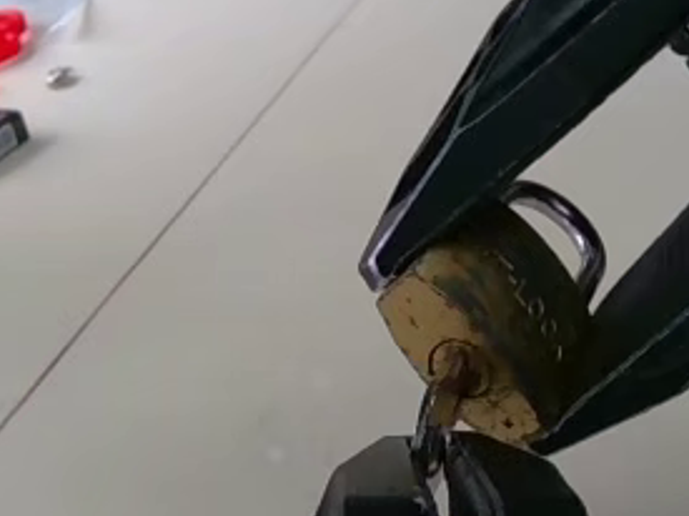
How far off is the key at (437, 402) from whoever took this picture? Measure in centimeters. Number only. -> 11.2
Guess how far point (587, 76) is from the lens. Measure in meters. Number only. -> 0.118
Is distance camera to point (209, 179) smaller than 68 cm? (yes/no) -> yes
